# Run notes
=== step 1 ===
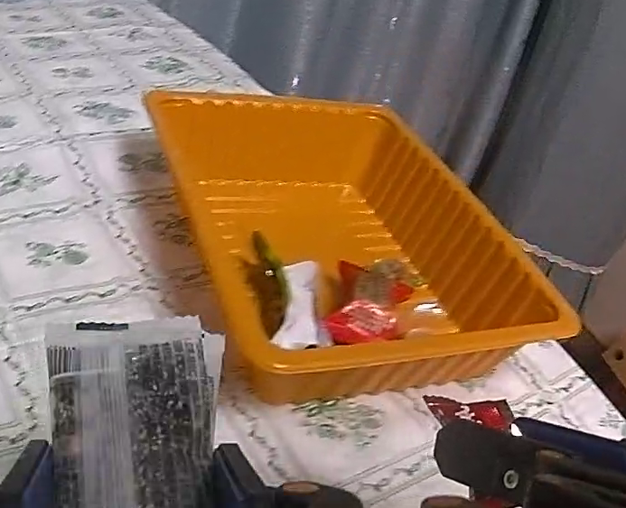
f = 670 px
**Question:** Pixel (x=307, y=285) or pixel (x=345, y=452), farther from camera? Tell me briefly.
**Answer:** pixel (x=307, y=285)

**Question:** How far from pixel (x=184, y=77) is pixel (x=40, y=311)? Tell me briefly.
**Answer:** About 14.6 inches.

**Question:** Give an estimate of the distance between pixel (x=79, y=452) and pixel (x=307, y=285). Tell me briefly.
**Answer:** Around 11.2 inches.

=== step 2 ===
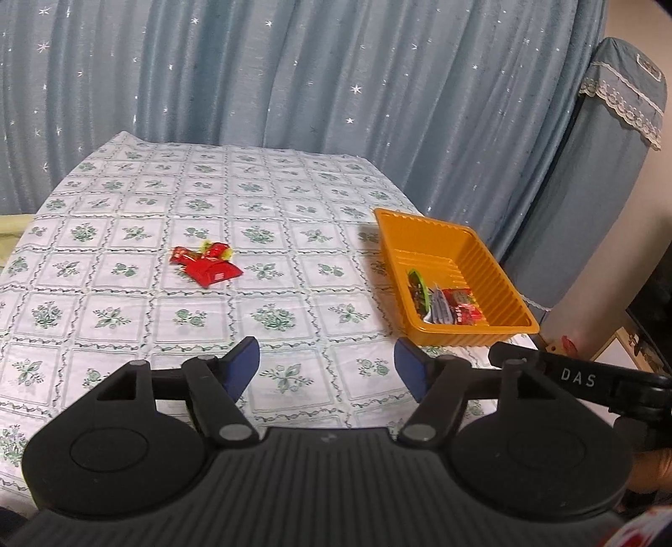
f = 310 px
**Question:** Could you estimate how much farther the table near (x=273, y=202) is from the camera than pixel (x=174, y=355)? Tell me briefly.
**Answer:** The table near (x=273, y=202) sits 11.6 inches further back.

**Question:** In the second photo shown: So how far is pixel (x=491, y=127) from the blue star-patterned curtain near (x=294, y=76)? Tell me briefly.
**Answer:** It's about 33.4 inches.

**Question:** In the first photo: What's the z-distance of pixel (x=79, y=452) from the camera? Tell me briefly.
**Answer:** It's 5.5 inches away.

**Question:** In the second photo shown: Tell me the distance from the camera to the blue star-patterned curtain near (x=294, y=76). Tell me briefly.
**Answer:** The blue star-patterned curtain near (x=294, y=76) sits about 30.1 inches away.

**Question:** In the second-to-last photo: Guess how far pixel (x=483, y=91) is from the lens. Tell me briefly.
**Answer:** The depth is 57.2 inches.

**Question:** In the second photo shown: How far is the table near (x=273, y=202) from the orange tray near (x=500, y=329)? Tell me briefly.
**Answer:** My estimate is 17.8 inches.

